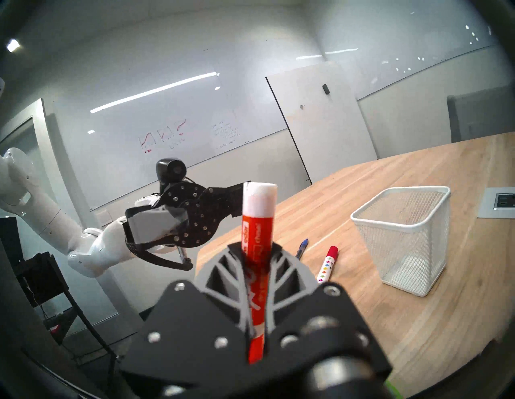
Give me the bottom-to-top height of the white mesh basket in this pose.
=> Around 11.1 cm
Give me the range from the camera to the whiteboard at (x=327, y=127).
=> Around 230.3 cm
